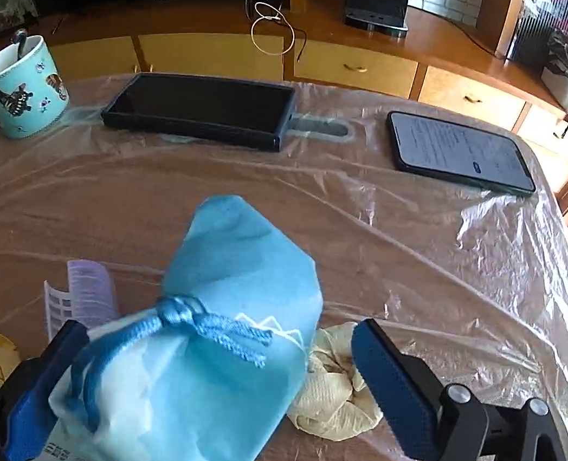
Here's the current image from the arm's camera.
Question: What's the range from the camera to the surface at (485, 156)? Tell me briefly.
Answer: Estimated at 0.253 m.

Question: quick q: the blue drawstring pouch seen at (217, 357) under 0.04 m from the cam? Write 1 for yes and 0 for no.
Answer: 0

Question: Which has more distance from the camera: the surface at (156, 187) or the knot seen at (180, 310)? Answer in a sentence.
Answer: The surface at (156, 187) is deeper.

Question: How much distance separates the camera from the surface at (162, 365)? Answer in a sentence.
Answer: The camera is 0.077 m from the surface at (162, 365).

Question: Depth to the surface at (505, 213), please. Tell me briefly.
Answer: 0.229 m, roughly.

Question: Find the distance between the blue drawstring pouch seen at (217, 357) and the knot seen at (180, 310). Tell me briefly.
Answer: roughly 0.017 m

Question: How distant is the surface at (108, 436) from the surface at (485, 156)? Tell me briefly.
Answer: Best guess: 0.315 m.

